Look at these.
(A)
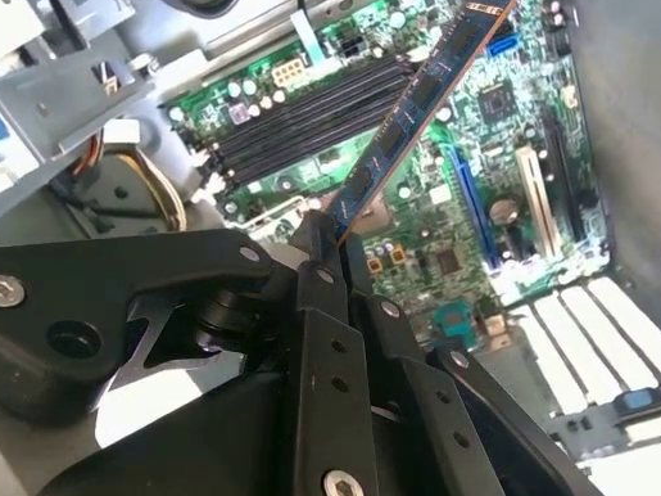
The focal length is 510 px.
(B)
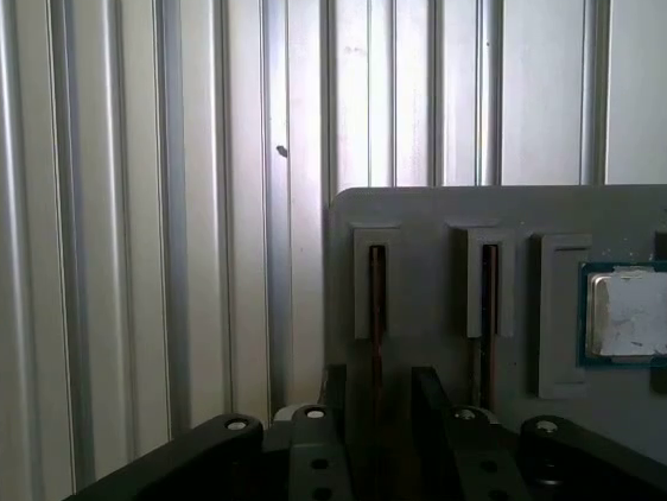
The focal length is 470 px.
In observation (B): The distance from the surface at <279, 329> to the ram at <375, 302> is 46 millimeters.
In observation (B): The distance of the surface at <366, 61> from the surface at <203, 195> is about 79 millimeters.
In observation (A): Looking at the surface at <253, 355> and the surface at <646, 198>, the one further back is the surface at <646, 198>.
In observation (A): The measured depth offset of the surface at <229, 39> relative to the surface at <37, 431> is 259 millimeters.
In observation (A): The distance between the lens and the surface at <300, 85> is 319 millimeters.
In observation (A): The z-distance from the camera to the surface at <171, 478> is 60 millimeters.
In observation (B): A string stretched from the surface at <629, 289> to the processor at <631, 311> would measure 8 millimeters.
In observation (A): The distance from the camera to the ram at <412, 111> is 149 millimeters.
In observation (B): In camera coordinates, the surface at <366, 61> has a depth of 173 millimeters.
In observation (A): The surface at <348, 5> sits 310 millimeters from the camera.
